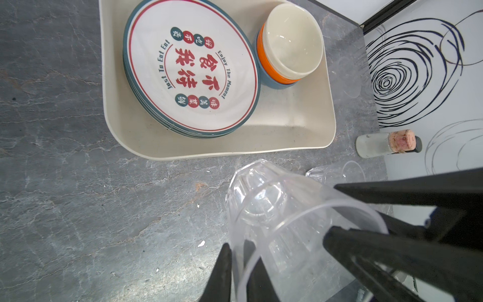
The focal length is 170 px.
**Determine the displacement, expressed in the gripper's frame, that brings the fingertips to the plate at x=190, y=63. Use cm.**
7.2 centimeters left, 8.8 centimeters up, 22.9 centimeters forward.

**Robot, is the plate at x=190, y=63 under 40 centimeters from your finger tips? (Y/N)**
Y.

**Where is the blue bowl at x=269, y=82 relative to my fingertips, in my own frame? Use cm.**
5.9 centimeters right, 5.8 centimeters up, 27.6 centimeters forward.

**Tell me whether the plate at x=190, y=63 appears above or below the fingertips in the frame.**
Above.

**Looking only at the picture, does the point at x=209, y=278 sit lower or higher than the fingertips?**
Lower.

